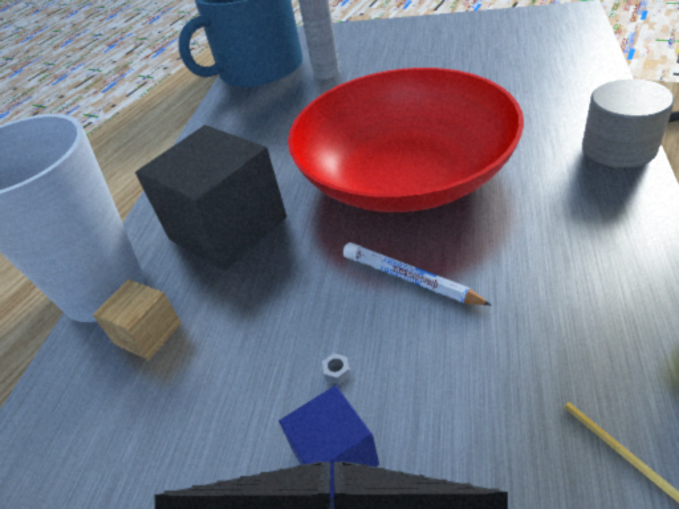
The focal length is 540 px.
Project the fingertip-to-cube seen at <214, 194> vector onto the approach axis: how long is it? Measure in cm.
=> 16.5 centimeters more.
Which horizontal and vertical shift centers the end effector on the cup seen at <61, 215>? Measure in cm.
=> Jog 13.6 centimeters to the left and 8.1 centimeters up.
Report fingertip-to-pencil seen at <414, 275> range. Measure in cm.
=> I estimate 17.2 centimeters.
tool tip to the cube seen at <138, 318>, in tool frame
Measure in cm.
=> Estimate: 10.3 centimeters to the left, 2.7 centimeters up and 14.1 centimeters forward.
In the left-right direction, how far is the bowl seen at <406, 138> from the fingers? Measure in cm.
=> Just about 5.7 centimeters to the right.
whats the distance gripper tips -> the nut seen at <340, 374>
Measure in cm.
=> About 12.2 centimeters.
